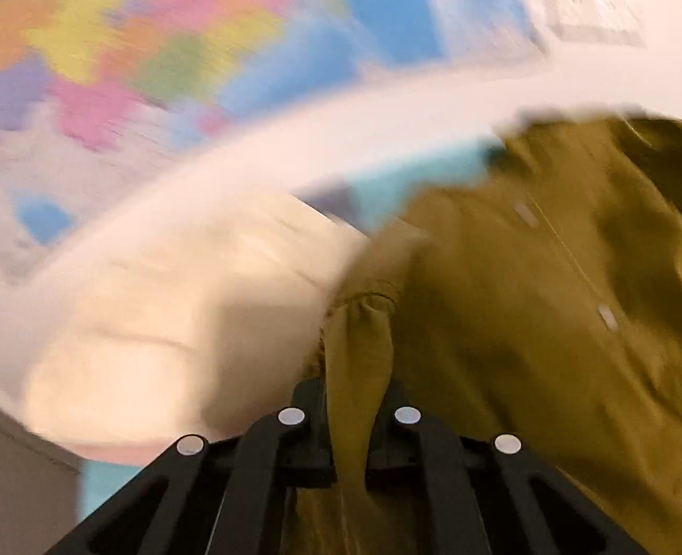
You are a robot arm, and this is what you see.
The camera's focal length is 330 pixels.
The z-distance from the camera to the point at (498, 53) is 324 millimeters.
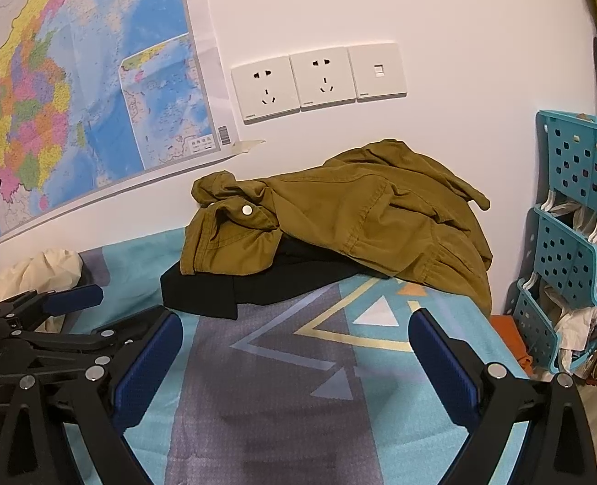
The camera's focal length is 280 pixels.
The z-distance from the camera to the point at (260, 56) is 333 millimeters.
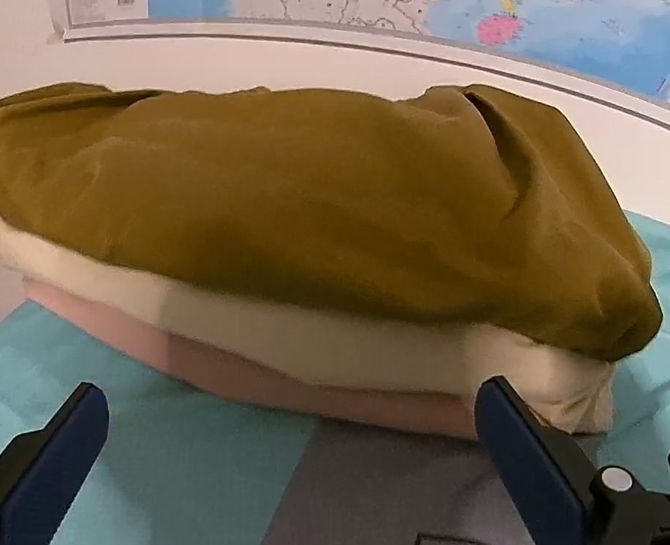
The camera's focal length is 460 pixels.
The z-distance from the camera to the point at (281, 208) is 210 millimeters.
